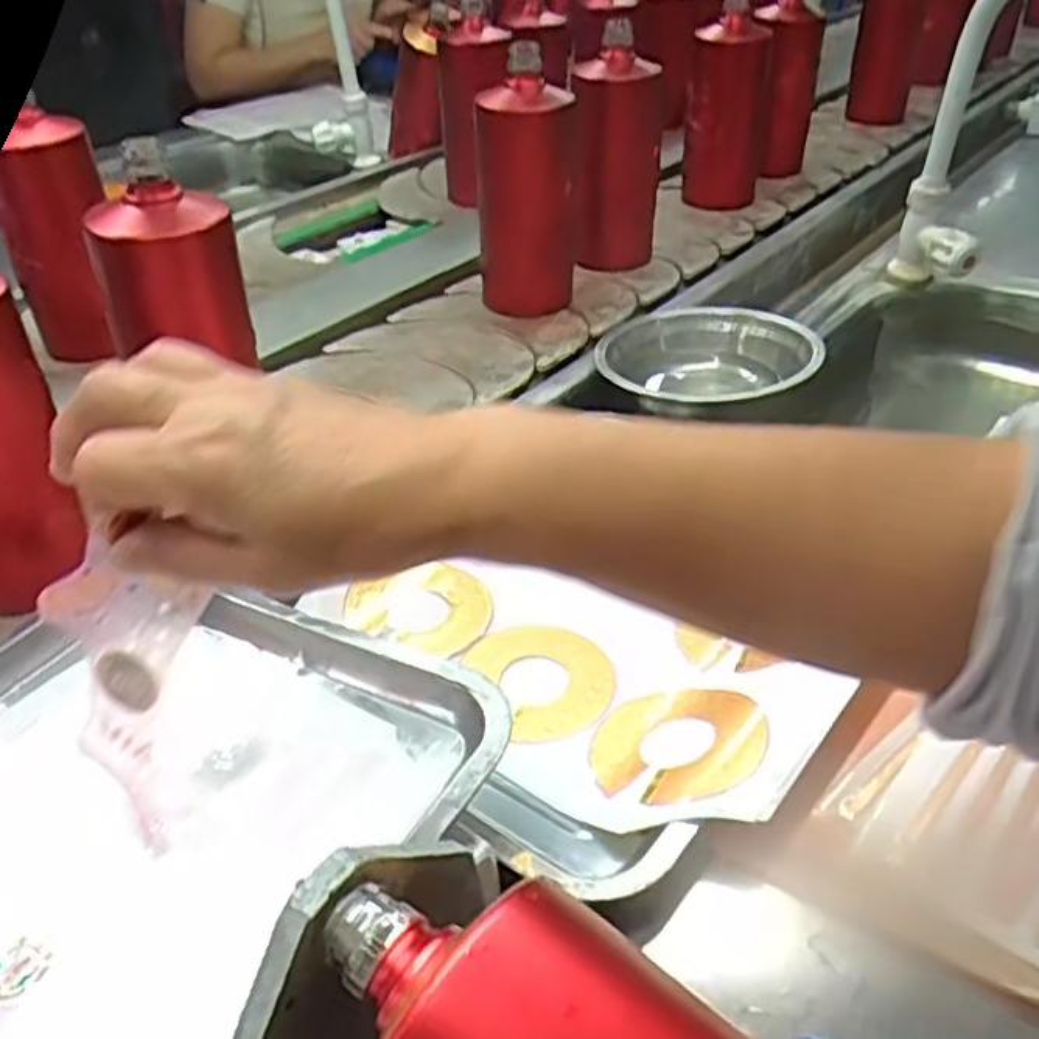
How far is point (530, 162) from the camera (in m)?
0.79
